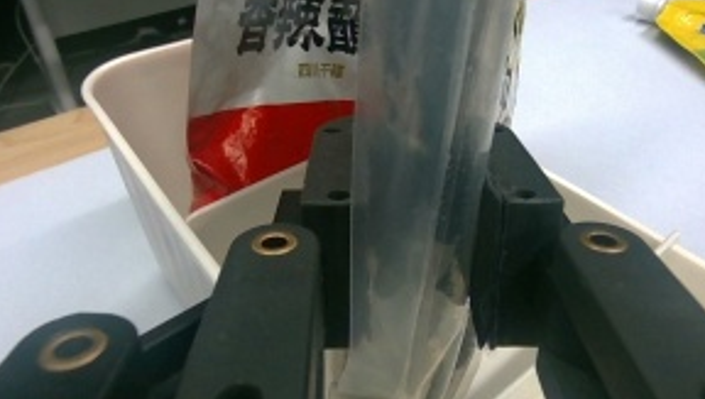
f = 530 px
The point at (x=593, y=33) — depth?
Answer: approx. 47.2 cm
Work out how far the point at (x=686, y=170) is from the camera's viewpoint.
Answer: approx. 30.7 cm
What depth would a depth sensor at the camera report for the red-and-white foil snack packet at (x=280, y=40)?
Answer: approx. 20.4 cm
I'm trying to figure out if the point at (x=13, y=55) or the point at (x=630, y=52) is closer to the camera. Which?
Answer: the point at (x=630, y=52)
